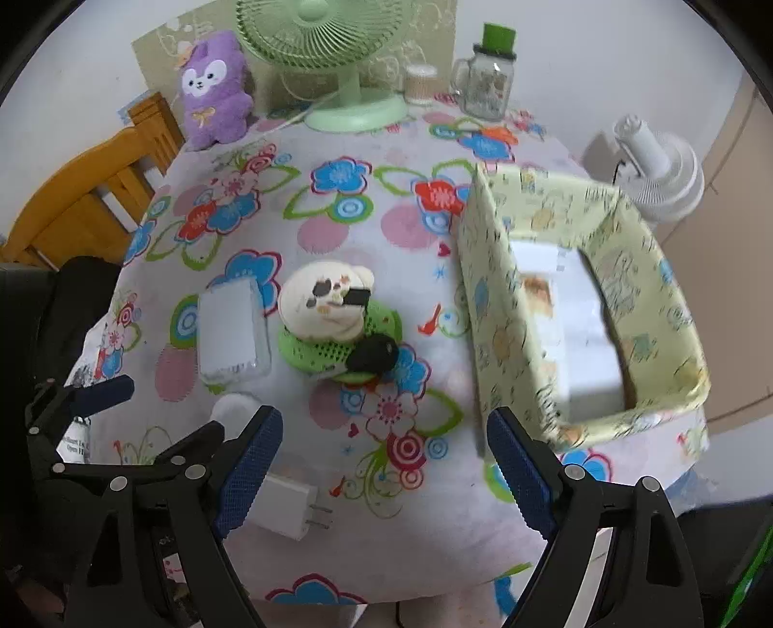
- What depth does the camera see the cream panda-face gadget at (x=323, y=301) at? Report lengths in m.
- 0.236 metres
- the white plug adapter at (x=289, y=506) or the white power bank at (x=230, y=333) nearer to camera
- the white plug adapter
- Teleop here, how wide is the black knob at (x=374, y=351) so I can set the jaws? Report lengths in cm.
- 3.6 centimetres
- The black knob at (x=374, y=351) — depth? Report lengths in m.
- 0.221 metres
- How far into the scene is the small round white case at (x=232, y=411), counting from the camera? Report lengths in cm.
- 20.5 centimetres
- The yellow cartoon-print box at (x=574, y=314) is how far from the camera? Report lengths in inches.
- 9.3 inches
